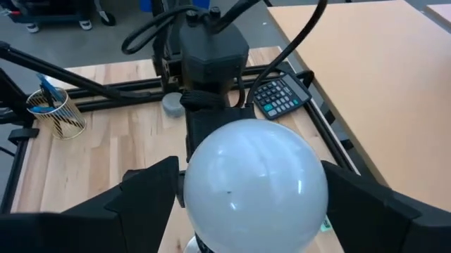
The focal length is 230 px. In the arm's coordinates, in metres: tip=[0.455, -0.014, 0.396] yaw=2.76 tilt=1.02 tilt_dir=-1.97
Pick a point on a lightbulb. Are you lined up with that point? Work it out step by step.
Lightbulb: pixel (254, 184)
Spot straight below the gripper: (248, 166)
Error right in the picture: about -0.001 m
Error up in the picture: about -0.017 m
Picture right, in the arm's axes = (cos(yaw), sin(yaw)) = (cos(2.76), sin(2.76)) = (-0.928, 0.372)
Picture up, in the arm's axes = (-sin(yaw), cos(yaw)) = (-0.372, -0.928)
Move = error right * picture right + error up * picture up = -0.001 * (-0.928, 0.372) + (-0.017) * (-0.372, -0.928) = (0.007, 0.015) m
Goal = tip + move = (0.455, -0.014) + (0.007, 0.015) = (0.462, 0.001) m
Distance to move = sqrt(0.007^2 + 0.015^2) = 0.017 m
Lined up (within 0.02 m)? 0.017 < 0.02, so yes
